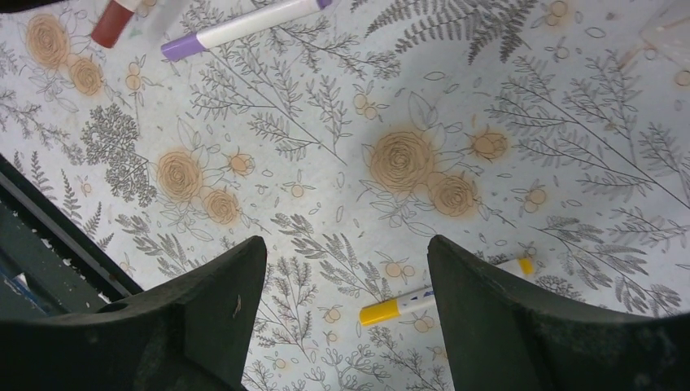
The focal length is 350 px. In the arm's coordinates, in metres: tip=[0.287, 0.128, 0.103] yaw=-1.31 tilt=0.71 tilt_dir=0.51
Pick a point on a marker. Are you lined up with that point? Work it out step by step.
Marker: at (262, 20)
Going straight down, the gripper lands at: (378, 198)
Error right in the picture ≈ -0.078 m
Error up in the picture ≈ 0.119 m
Picture right, in the arm's axes = (cos(yaw), sin(yaw)) = (cos(-1.31), sin(-1.31)) = (0.258, -0.966)
Picture up, in the arm's axes = (-sin(yaw), cos(yaw)) = (0.966, 0.258)
Move = error right × picture right + error up × picture up = -0.078 × (0.258, -0.966) + 0.119 × (0.966, 0.258) = (0.095, 0.106) m
Target = tip + move = (0.287, 0.128) + (0.095, 0.106) = (0.382, 0.234) m
Distance to move = √(0.095² + 0.106²) = 0.142 m
Lined up (within 0.02 m)? 0.142 ≥ 0.02, so no
